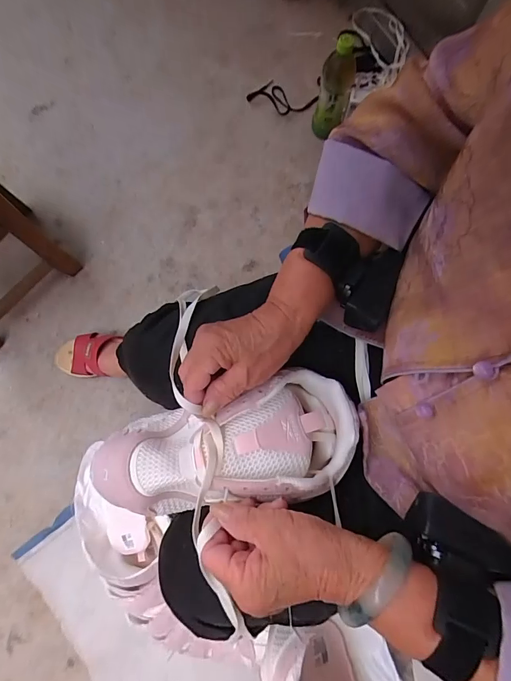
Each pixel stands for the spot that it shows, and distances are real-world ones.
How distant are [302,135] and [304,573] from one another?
94.3 cm

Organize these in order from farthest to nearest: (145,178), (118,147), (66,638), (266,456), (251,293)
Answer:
(118,147)
(145,178)
(66,638)
(251,293)
(266,456)

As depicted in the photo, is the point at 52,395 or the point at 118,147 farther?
the point at 118,147

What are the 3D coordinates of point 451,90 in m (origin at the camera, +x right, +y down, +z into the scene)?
(0.128, -0.163, 0.243)

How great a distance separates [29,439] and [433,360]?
803 millimetres

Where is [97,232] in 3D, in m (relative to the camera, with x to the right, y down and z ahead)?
(-0.363, -0.247, 0.856)

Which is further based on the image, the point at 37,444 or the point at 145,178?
the point at 145,178

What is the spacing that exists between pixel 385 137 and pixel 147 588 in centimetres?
60.2

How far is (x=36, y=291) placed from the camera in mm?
839

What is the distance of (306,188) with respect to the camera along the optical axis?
90.8 cm

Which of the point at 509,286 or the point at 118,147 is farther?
the point at 118,147

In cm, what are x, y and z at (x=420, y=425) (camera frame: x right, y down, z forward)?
(10.9, 5.6, 24.6)

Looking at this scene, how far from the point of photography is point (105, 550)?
0.574m

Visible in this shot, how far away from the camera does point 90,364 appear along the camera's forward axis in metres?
0.727

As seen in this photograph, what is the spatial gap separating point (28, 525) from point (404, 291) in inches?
31.89

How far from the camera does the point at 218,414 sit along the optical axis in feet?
1.060

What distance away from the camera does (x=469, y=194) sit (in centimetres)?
22.7

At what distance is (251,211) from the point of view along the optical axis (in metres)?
0.882

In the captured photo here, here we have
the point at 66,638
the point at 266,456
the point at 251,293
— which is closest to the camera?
the point at 266,456

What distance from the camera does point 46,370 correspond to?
791mm

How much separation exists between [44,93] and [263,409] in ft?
3.324

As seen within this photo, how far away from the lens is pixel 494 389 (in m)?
0.202

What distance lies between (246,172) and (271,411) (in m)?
0.745
